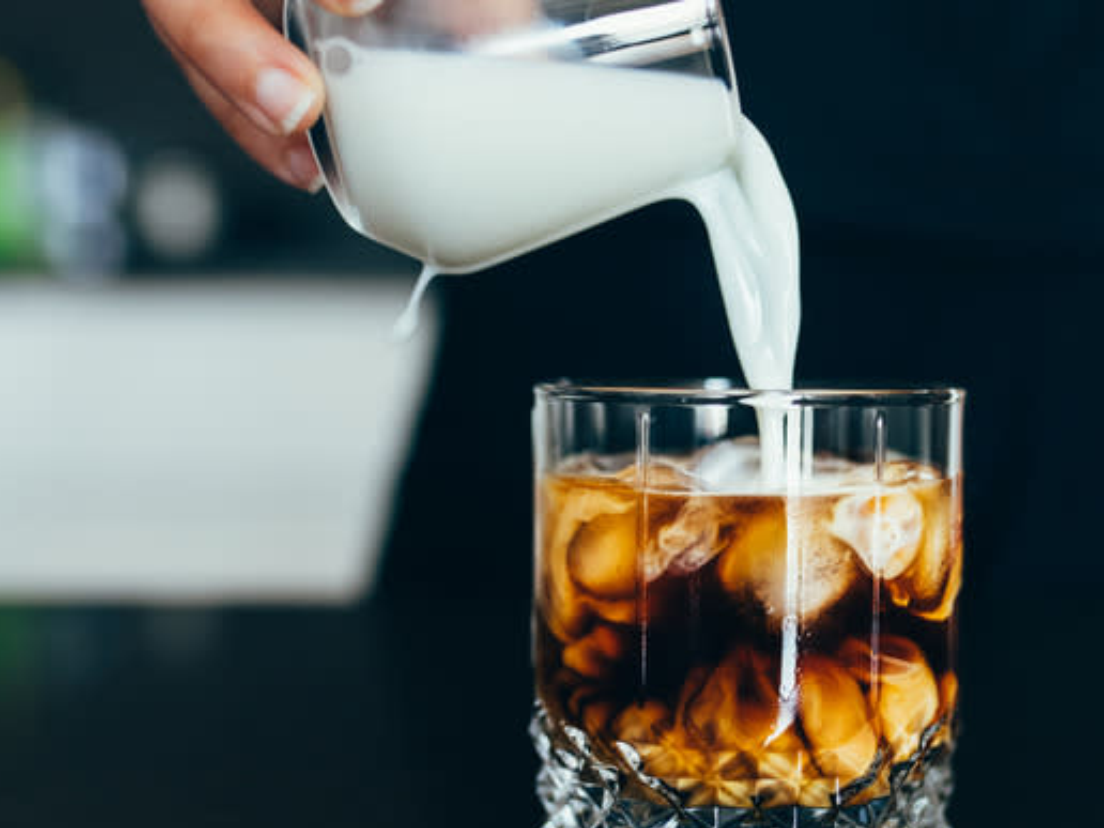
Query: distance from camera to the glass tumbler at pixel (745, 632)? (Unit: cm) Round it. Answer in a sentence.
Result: The camera sees the glass tumbler at pixel (745, 632) at a depth of 41 cm.
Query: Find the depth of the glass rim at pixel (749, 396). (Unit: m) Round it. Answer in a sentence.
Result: The z-distance from the camera to the glass rim at pixel (749, 396) is 0.41 m.
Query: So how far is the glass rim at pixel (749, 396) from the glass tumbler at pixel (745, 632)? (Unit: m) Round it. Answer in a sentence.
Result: The Euclidean distance from the glass rim at pixel (749, 396) to the glass tumbler at pixel (745, 632) measures 0.04 m.
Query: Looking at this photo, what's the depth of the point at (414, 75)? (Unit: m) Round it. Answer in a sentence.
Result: From the lens, the point at (414, 75) is about 0.41 m away.
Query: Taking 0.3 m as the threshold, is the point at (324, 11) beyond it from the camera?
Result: Yes.
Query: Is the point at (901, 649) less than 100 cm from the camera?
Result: Yes.
